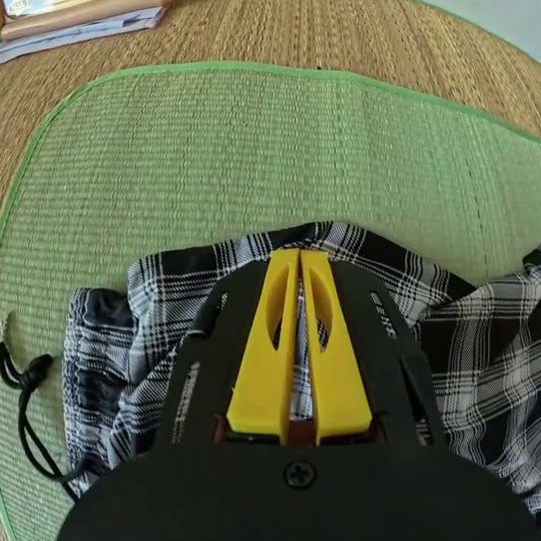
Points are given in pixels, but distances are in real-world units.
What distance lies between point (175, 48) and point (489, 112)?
0.365 m

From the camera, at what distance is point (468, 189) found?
0.207m

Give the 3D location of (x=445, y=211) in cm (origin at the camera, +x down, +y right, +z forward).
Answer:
(-4.9, 14.4, 20.1)

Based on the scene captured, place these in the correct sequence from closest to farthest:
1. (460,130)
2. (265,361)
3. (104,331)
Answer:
(265,361) < (104,331) < (460,130)

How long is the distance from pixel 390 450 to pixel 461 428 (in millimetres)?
172

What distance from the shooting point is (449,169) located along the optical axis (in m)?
0.211

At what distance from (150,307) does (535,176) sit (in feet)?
1.334

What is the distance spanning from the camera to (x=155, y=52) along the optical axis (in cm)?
22.4

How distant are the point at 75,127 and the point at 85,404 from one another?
0.222 metres

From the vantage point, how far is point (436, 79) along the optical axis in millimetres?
241

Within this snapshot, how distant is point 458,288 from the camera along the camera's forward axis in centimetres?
17.7

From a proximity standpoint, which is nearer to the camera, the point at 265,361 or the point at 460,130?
the point at 265,361

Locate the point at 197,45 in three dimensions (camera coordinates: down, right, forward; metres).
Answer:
(-0.227, -0.081, 0.228)

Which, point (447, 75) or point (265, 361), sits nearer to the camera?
point (265, 361)

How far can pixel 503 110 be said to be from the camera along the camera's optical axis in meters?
0.246

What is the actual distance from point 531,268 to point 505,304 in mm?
62

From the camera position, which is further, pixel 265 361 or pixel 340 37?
pixel 340 37

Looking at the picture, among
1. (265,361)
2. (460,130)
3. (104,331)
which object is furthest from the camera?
(460,130)

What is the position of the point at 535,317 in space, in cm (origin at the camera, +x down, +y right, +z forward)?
(4.5, 23.7, 18.0)

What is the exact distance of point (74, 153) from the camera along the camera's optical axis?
192 mm

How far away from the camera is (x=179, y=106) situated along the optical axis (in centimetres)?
20.6

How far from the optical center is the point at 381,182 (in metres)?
0.201
